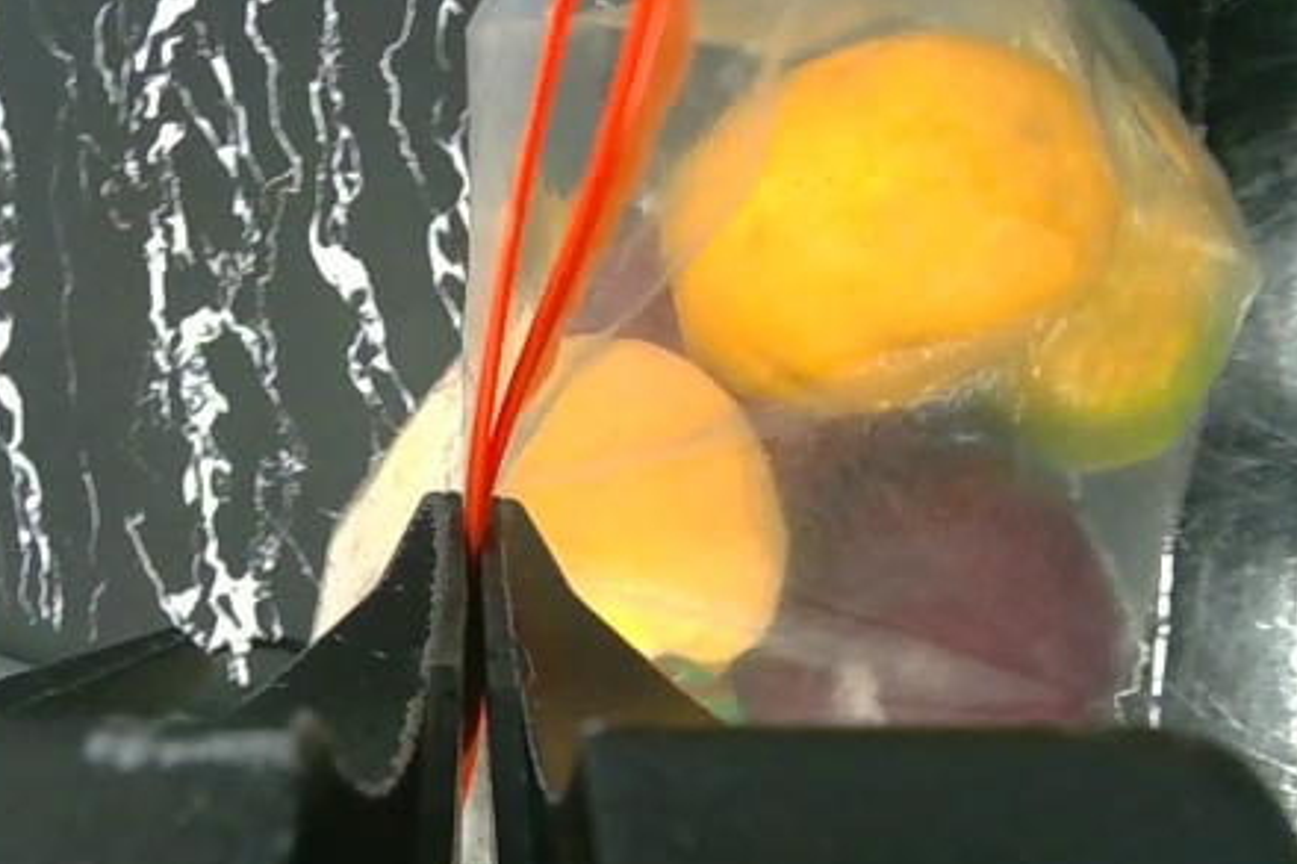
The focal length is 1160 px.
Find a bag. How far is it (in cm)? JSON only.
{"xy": [971, 201], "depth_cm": 21.2}
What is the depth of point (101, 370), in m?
0.51
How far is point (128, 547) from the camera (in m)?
0.52
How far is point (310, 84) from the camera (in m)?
0.42
